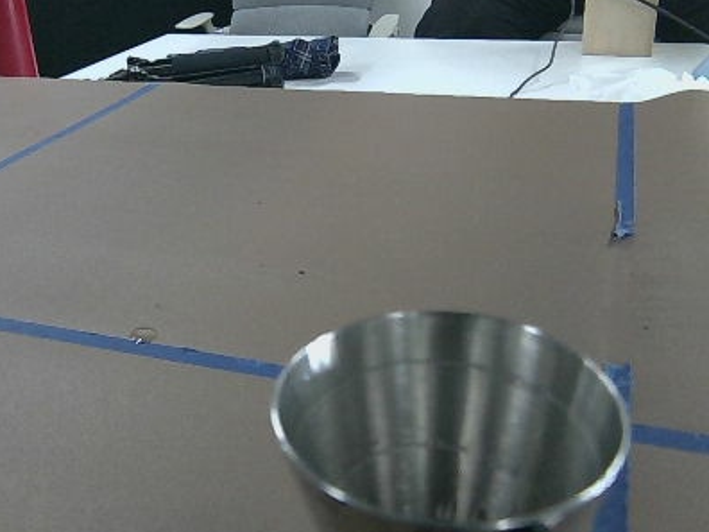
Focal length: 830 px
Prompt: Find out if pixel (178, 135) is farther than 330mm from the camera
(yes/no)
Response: yes

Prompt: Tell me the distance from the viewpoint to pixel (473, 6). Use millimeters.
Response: Depth: 1384mm.

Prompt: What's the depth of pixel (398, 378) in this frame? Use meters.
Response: 0.140m.

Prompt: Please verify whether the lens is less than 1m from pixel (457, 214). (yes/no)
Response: yes

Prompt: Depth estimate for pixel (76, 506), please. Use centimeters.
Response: The camera is 26.7cm from pixel (76, 506).

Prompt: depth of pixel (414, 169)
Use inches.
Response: 20.9in from the camera.

